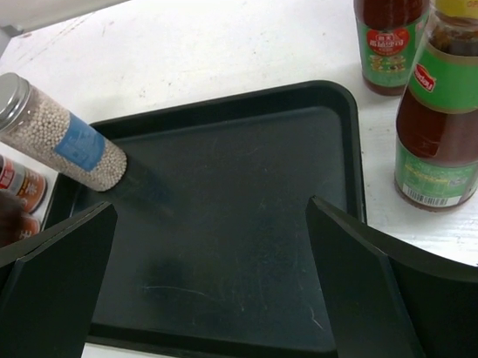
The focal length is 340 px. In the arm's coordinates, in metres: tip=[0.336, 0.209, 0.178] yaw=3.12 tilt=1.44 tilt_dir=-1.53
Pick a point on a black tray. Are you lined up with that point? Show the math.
Black tray: at (211, 280)
Spot straight below the gripper: (299, 282)
Offset right in the picture ≈ -0.076 m
Offset up in the picture ≈ 0.008 m
Picture right, in the arm's axes = (cos(yaw), sin(yaw)) = (cos(3.12), sin(3.12)) = (-1.000, 0.022)
Picture up, in the arm's axes = (-sin(yaw), cos(yaw)) = (-0.022, -1.000)
Move = offset right × picture right + offset up × picture up = -0.076 × (-1.000, 0.022) + 0.008 × (-0.022, -1.000) = (0.076, -0.010) m
New position = tip + move = (0.336, 0.209) + (0.076, -0.010) = (0.412, 0.199) m
Length of the move = √(0.076² + (-0.010)²) = 0.077 m
Lined up (within 0.02 m)? 0.077 ≥ 0.02, so no
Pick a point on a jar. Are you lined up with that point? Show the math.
Jar: at (13, 111)
Spot straight below the gripper: (299, 282)
Offset right in the picture ≈ -0.189 m
Offset up in the picture ≈ 0.128 m
Picture right, in the arm's axes = (cos(yaw), sin(yaw)) = (cos(3.12), sin(3.12)) = (-1.000, 0.022)
Picture up, in the arm's axes = (-sin(yaw), cos(yaw)) = (-0.022, -1.000)
Move = offset right × picture right + offset up × picture up = -0.189 × (-1.000, 0.022) + 0.128 × (-0.022, -1.000) = (0.186, -0.132) m
New position = tip + move = (0.336, 0.209) + (0.186, -0.132) = (0.522, 0.077) m
Length of the move = √(0.186² + (-0.132)²) = 0.228 m
Lined up (within 0.02 m)? 0.228 ≥ 0.02, so no
